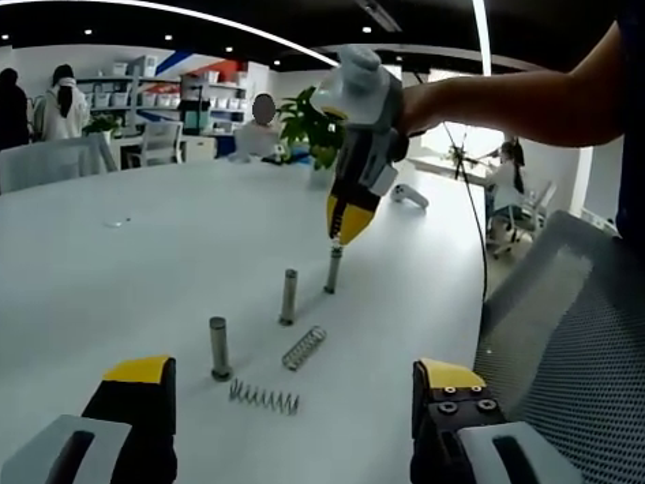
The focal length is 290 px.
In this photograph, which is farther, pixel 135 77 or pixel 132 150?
pixel 135 77

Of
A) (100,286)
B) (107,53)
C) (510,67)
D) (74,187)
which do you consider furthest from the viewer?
(510,67)

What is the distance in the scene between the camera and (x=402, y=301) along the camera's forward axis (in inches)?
13.73

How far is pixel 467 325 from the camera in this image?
1.017ft

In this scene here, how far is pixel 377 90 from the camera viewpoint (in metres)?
0.236

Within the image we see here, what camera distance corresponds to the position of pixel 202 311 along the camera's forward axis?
0.911 feet

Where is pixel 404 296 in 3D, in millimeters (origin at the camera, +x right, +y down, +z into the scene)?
(107, 71, 362)

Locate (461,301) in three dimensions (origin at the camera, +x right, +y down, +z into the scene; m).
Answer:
(0.192, 0.084, 0.359)

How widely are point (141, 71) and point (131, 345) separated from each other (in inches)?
226.39

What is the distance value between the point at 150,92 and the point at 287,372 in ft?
19.130

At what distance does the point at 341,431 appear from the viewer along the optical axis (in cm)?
17.4

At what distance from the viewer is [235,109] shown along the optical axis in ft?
18.209

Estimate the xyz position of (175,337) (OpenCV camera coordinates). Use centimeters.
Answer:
(-13.5, 9.1, 23.3)

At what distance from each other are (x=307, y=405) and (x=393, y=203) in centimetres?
73.9

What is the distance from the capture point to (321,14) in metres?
3.724

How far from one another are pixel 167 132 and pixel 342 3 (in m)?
3.278

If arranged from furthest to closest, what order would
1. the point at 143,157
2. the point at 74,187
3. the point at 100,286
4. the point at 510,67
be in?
the point at 510,67 > the point at 143,157 > the point at 74,187 > the point at 100,286

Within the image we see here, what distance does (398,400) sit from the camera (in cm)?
20.5

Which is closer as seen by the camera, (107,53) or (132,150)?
(132,150)

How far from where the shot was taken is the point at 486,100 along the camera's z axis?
261 millimetres

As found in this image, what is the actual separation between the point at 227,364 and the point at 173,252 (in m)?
0.246

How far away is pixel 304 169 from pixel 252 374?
113.5cm
